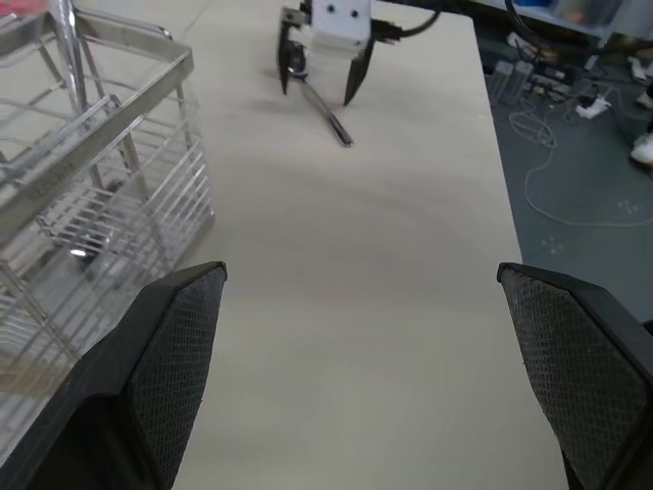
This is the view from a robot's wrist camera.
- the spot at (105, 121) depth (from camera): 0.18 m
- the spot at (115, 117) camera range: 0.18 m
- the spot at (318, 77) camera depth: 0.49 m
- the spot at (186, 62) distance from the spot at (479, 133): 0.34 m
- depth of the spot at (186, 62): 0.23 m
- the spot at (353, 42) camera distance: 0.35 m
